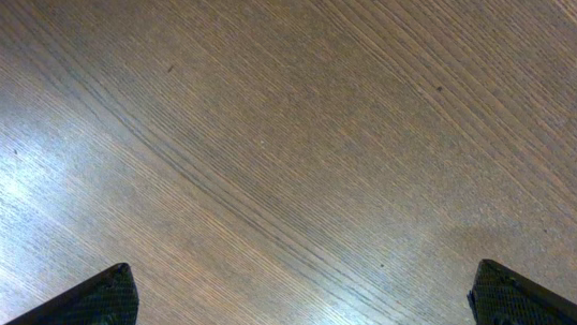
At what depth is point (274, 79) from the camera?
257mm

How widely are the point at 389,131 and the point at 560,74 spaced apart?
0.409 feet

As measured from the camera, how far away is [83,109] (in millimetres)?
280

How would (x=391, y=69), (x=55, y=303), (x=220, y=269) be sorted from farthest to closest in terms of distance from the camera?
(x=220, y=269) → (x=391, y=69) → (x=55, y=303)

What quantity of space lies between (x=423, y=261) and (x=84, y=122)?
0.293 m

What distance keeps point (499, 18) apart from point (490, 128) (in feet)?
0.249

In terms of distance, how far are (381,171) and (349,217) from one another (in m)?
0.045

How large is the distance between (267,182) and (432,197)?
129mm

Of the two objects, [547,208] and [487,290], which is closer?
[487,290]

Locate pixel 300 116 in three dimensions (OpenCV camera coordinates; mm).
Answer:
(10, -35, 261)

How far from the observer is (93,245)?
0.309 meters

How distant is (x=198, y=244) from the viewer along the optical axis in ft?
0.975

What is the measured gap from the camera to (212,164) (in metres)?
0.278

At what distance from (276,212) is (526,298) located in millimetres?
220

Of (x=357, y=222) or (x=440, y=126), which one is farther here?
(x=357, y=222)

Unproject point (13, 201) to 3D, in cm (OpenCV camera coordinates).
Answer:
(-23.4, 3.3, 30.8)

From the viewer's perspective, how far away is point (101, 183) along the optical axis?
29.4 cm

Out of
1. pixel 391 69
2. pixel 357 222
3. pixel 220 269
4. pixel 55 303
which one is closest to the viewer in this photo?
pixel 55 303

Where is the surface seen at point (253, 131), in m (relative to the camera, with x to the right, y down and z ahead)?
(-0.026, -0.024, 0.268)

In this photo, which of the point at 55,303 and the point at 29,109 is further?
the point at 29,109

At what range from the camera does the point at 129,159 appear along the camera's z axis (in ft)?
0.937

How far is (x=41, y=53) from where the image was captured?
0.895ft

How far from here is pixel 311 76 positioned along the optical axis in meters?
0.253
